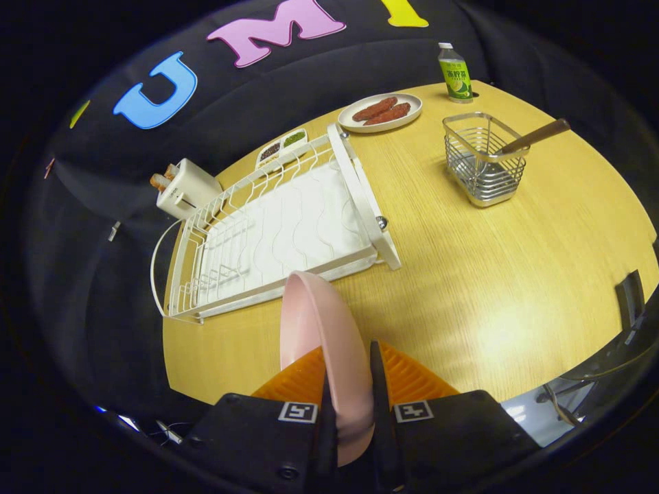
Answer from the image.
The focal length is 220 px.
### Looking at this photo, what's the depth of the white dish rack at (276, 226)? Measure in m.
0.373 meters

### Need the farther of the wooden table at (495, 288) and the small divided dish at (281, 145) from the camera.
the small divided dish

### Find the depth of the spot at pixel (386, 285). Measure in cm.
25.2 centimeters

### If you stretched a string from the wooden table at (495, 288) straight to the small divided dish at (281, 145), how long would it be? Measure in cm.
56.5 centimeters

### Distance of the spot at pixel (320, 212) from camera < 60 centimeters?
yes

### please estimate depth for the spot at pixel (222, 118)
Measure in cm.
53.4 centimeters

